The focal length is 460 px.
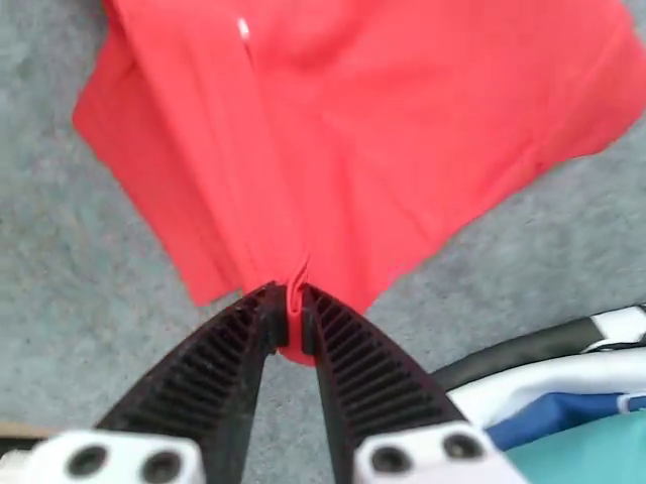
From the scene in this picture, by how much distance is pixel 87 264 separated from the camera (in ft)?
0.713

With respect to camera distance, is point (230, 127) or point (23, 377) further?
point (23, 377)

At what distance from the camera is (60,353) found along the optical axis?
237 mm

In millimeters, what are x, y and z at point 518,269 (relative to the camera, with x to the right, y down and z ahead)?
(98, 17, 223)

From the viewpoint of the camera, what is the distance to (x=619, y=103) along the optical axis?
0.181 m

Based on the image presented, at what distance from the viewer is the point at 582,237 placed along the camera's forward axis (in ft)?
0.714

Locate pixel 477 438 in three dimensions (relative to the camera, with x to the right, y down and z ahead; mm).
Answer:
(27, 34, 77)

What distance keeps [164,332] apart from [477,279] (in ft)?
0.521

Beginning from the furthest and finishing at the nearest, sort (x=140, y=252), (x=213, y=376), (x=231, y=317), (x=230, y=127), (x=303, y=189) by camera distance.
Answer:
1. (x=140, y=252)
2. (x=303, y=189)
3. (x=230, y=127)
4. (x=231, y=317)
5. (x=213, y=376)

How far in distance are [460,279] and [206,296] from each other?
12.3 centimetres

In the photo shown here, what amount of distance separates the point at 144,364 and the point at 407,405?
7.45 inches

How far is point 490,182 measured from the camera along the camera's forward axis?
0.196 metres

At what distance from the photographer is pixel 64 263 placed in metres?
0.217

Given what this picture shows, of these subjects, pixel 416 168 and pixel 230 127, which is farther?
pixel 416 168

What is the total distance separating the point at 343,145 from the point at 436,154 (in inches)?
1.56

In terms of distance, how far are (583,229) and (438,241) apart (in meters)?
0.073

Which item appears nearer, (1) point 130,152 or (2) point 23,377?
(1) point 130,152

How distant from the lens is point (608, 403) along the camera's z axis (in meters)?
0.215

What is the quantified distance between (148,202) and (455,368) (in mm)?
172

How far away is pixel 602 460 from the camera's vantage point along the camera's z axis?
0.622ft

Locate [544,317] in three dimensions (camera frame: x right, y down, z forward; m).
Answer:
(0.115, 0.041, 0.234)

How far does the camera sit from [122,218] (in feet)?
0.685

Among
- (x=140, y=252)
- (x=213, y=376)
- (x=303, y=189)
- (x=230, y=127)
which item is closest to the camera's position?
(x=213, y=376)
